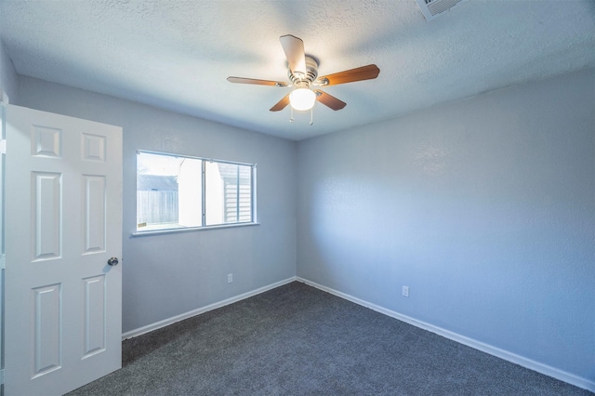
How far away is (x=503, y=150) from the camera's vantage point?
2.19 meters

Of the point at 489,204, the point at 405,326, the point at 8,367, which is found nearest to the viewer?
the point at 8,367

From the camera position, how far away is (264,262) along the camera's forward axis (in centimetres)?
368

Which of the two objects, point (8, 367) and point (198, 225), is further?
point (198, 225)

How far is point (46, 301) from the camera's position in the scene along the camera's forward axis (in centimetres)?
170

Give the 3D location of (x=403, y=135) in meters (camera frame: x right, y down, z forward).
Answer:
(1.25, -0.75, 2.84)

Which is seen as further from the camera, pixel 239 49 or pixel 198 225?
pixel 198 225

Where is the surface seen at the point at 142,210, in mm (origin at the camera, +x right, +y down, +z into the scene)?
(-1685, 137, 2605)

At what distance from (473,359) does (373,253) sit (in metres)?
1.36

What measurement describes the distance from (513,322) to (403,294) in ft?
3.20

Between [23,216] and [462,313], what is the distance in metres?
3.76

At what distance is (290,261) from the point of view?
159 inches

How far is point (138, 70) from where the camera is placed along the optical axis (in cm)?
188

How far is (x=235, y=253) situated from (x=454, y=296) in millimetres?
2635

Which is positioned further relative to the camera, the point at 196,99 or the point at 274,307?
the point at 274,307

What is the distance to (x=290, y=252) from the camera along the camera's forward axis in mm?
4051

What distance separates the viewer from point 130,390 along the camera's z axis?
1780 mm

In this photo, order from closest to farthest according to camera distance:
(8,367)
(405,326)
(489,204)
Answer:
(8,367)
(489,204)
(405,326)

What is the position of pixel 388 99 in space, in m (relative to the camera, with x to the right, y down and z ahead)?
(0.92, -0.99, 2.42)

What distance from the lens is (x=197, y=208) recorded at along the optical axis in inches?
119

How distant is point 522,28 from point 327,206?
8.76 ft

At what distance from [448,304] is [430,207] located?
3.36 feet

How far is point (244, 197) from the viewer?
3564mm
